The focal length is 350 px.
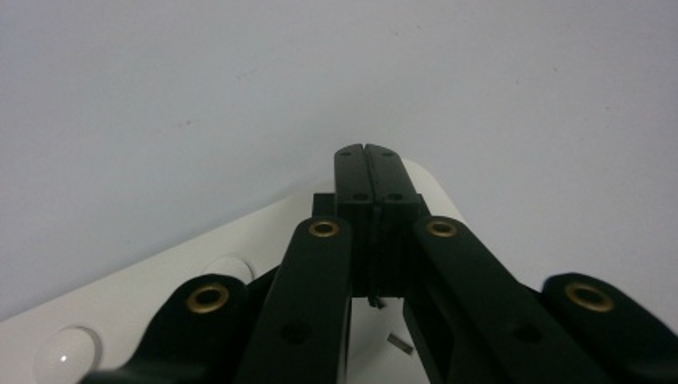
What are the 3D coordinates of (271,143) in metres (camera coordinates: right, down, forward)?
(-0.030, -0.022, 0.155)

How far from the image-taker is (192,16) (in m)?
0.18

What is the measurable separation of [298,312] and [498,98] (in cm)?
16.4

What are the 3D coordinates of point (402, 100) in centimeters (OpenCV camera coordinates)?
(3.1, -4.5, 17.1)

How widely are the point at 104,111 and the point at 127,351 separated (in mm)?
114

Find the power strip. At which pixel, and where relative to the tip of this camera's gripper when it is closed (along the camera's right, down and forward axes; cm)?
(120, 312), offset (-6.4, 3.8, -1.4)

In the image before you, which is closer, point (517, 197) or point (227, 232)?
point (227, 232)

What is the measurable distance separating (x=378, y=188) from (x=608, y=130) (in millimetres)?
155

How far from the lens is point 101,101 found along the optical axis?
0.16 meters

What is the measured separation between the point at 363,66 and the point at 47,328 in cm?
16.1

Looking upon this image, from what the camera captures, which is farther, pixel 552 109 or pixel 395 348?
pixel 552 109

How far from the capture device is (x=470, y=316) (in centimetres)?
5.2

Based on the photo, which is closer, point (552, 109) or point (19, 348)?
point (19, 348)

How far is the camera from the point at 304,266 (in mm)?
64

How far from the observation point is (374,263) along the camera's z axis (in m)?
0.08

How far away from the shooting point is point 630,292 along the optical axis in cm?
13.9

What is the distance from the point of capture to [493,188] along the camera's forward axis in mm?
154

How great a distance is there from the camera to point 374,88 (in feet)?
0.57
